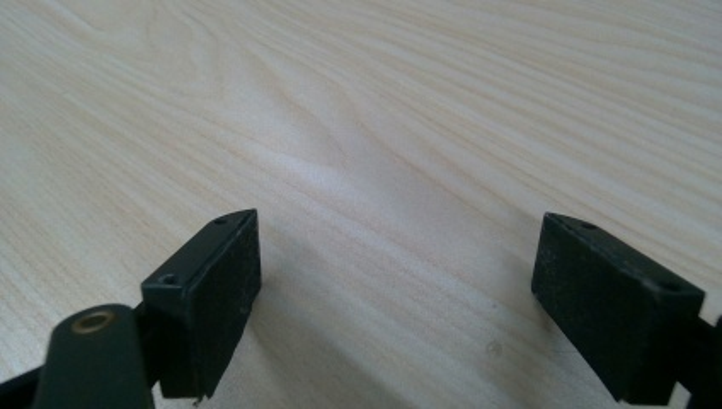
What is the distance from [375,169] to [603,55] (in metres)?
0.11

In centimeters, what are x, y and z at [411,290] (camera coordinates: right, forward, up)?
(1.4, 10.5, -2.5)

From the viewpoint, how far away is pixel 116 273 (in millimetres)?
108

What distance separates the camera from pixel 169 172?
0.410ft

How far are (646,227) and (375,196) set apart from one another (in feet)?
0.28

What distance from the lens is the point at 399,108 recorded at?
0.14 metres

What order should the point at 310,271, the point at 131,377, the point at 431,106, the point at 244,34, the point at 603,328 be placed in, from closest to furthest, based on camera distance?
the point at 131,377 → the point at 603,328 → the point at 310,271 → the point at 431,106 → the point at 244,34

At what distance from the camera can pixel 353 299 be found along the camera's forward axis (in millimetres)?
104

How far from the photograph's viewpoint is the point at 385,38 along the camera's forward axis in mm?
157

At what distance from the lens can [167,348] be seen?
0.200 feet

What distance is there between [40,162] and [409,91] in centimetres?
13.4

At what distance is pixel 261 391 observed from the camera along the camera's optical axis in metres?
0.09

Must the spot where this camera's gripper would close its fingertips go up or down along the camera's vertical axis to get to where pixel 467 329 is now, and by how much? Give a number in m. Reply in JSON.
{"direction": "down", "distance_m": 0.028}

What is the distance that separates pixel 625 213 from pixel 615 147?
0.088 feet

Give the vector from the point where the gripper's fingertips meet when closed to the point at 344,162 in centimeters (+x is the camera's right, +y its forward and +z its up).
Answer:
(-1.4, 1.4, 2.1)

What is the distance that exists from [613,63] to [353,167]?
0.382ft

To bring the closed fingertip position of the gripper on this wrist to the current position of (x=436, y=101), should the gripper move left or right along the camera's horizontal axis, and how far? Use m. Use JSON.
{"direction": "right", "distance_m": 0.020}

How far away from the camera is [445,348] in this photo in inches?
3.86

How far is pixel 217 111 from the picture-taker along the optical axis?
13.8cm

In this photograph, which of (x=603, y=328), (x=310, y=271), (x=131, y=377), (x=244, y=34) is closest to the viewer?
(x=131, y=377)

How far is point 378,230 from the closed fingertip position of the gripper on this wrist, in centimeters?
0.4

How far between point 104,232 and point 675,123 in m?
0.20

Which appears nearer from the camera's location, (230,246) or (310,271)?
(230,246)

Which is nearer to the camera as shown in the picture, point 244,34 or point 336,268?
point 336,268

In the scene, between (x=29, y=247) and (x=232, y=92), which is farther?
(x=232, y=92)

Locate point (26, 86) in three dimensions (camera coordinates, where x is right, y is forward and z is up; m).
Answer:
(-0.132, 0.145, 0.047)

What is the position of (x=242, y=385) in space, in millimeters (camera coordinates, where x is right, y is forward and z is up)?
(-30, 94, -46)
